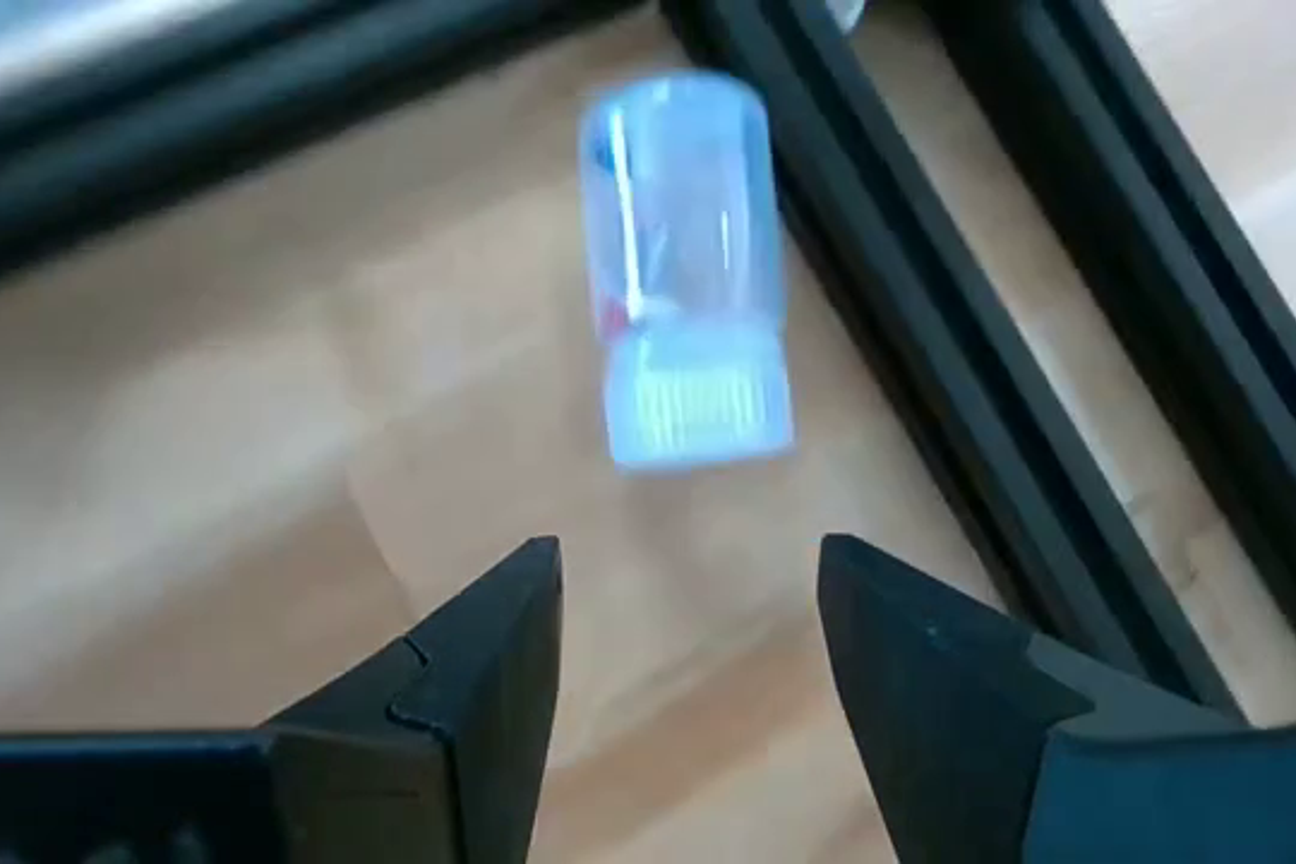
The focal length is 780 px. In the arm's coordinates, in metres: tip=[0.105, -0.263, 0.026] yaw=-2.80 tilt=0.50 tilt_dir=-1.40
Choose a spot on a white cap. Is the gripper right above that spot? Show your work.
White cap: pixel (697, 385)
Spot straight below the gripper: (663, 557)
Gap right in the picture ≈ 0.002 m
Gap up in the picture ≈ 0.030 m
Picture right, in the arm's axes = (cos(yaw), sin(yaw)) = (cos(-2.80), sin(-2.80)) = (-0.942, -0.335)
Picture up, in the arm's axes = (-sin(yaw), cos(yaw)) = (0.335, -0.942)
Move = gap right × picture right + gap up × picture up = 0.002 × (-0.942, -0.335) + 0.030 × (0.335, -0.942) = (0.008, -0.029) m
Goal = tip + move = (0.105, -0.263) + (0.008, -0.029) = (0.113, -0.292) m
Distance to move = √(0.008² + (-0.029)²) = 0.030 m
Lined up (within 0.02 m)? 0.030 ≥ 0.02, so no
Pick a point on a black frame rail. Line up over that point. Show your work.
Black frame rail: pixel (1246, 392)
Spot straight below the gripper: (663, 557)
Gap right in the picture ≈ 0.114 m
Gap up in the picture ≈ 0.033 m
Picture right, in the arm's axes = (cos(yaw), sin(yaw)) = (cos(-2.80), sin(-2.80)) = (-0.942, -0.335)
Picture up, in the arm's axes = (-sin(yaw), cos(yaw)) = (0.335, -0.942)
Move = gap right × picture right + gap up × picture up = 0.114 × (-0.942, -0.335) + 0.033 × (0.335, -0.942) = (-0.096, -0.069) m
Goal = tip + move = (0.105, -0.263) + (-0.096, -0.069) = (0.009, -0.332) m
Distance to move = √((-0.096)² + (-0.069)²) = 0.118 m
Lined up to begin with (within 0.02 m)? 0.118 ≥ 0.02, so no
